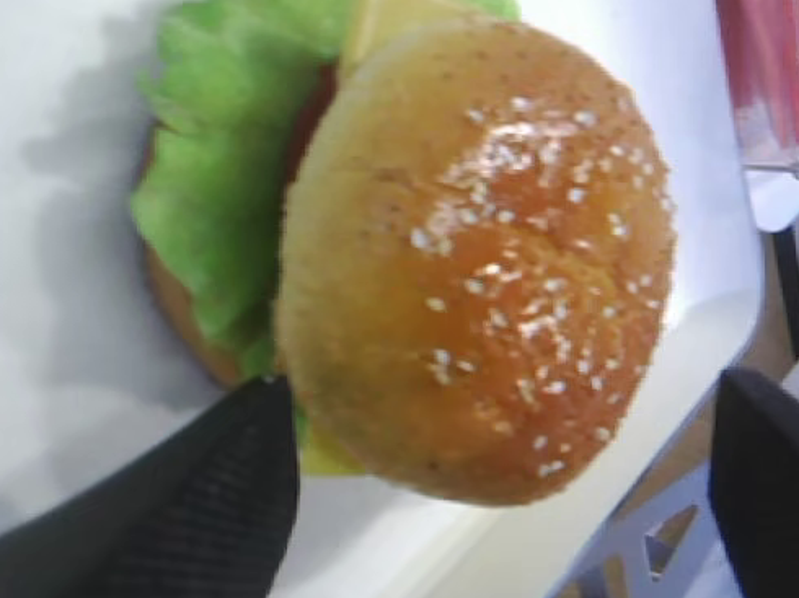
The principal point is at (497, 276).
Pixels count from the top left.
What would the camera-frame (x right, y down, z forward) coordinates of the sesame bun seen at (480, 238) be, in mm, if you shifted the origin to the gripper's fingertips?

(-4, -34, -7)

